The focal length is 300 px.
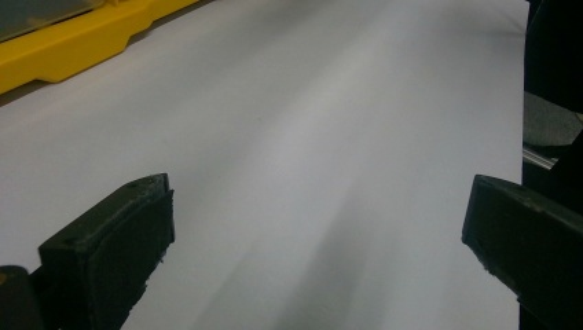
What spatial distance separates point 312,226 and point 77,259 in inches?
4.56

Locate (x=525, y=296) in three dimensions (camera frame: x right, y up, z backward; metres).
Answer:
(0.052, -0.029, -0.066)

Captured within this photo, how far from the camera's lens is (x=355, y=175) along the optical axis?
183 mm

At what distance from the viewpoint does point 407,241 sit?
162mm

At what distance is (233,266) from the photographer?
5.40 inches

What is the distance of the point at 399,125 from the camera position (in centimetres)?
21.8

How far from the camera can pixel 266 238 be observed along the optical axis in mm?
148

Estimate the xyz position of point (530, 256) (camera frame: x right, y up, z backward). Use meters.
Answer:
(0.052, -0.020, -0.065)

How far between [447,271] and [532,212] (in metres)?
0.106

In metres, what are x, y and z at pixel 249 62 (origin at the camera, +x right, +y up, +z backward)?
(-0.033, 0.079, -0.231)

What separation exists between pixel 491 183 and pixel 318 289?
3.62 inches

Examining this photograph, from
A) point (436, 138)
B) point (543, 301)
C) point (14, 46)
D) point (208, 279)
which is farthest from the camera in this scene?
point (436, 138)

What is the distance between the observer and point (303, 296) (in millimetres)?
135

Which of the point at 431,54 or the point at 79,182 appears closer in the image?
the point at 79,182

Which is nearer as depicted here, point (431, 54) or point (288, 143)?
point (288, 143)

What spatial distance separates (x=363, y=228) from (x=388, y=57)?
180 mm

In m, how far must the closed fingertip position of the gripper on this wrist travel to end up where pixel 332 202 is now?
0.058

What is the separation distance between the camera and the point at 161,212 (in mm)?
79

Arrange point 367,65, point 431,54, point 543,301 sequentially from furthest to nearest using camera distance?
point 431,54 → point 367,65 → point 543,301

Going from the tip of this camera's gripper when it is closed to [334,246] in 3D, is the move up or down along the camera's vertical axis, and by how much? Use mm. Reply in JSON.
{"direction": "down", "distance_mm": 34}

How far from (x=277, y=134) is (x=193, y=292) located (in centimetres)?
10.3

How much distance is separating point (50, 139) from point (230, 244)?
0.374 feet

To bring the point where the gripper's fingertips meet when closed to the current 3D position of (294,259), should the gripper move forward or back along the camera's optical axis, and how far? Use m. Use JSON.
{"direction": "forward", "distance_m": 0.031}

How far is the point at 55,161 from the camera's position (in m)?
0.152

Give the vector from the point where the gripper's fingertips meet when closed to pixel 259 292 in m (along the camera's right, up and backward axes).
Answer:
(-0.024, -0.049, -0.019)

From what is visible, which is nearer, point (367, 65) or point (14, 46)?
point (14, 46)

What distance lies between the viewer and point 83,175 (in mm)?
150
